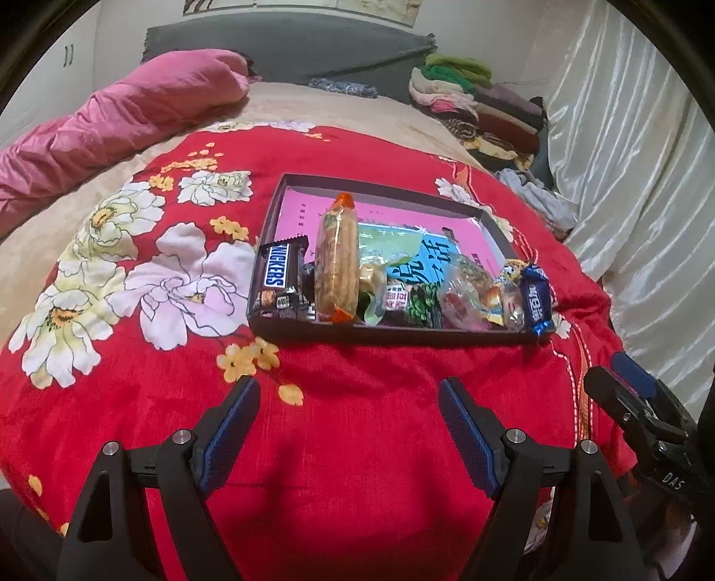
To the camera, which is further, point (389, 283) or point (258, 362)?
point (389, 283)

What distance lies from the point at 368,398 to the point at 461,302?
11.5 centimetres

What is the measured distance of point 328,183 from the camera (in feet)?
1.097

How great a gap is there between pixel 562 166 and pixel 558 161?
43 mm

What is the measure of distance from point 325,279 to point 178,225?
0.569 feet

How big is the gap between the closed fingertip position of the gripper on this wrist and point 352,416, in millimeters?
65

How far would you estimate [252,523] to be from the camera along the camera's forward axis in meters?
0.118

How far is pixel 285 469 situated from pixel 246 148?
48.5 cm

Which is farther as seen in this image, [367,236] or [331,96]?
[331,96]

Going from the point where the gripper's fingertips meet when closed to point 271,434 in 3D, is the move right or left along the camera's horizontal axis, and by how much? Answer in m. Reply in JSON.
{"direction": "left", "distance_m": 0.051}

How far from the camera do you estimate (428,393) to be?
0.659ft

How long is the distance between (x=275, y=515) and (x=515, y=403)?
21.4cm

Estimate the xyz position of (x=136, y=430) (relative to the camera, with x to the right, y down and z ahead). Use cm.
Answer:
(-14.7, 8.5, 13.1)

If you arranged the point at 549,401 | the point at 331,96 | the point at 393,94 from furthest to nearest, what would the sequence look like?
the point at 393,94 > the point at 331,96 > the point at 549,401

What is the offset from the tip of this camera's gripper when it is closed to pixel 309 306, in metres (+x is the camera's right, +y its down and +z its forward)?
(-0.029, -0.034, 0.055)

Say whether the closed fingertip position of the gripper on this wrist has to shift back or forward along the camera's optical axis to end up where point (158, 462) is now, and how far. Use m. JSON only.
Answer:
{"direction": "back", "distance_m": 0.075}

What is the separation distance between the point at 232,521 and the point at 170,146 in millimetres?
682

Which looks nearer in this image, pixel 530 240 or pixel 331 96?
pixel 530 240

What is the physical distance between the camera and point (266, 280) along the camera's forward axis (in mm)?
186

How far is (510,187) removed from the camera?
4.169 feet

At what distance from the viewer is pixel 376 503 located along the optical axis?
14.3 cm

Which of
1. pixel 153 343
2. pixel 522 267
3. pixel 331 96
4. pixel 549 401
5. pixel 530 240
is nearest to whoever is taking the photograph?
pixel 153 343

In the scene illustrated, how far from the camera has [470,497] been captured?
0.500 ft

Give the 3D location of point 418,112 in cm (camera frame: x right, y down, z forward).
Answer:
(37.9, -109.4, 125.3)

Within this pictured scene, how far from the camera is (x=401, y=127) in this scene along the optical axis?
2.709ft

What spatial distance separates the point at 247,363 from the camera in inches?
6.92

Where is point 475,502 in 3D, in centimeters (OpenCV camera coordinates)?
(9.1, 14.5, 15.1)
